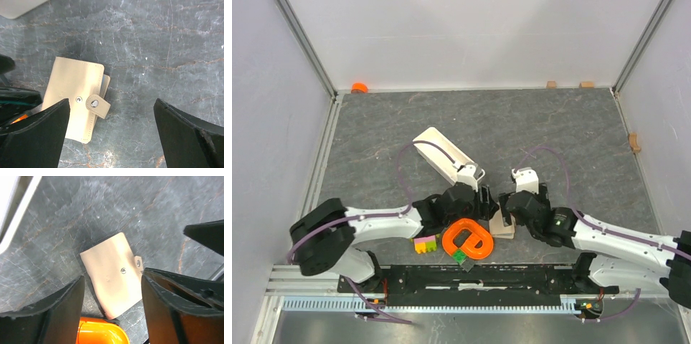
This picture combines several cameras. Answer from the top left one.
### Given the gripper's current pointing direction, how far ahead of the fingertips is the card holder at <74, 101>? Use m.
roughly 0.027 metres

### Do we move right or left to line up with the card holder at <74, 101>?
left

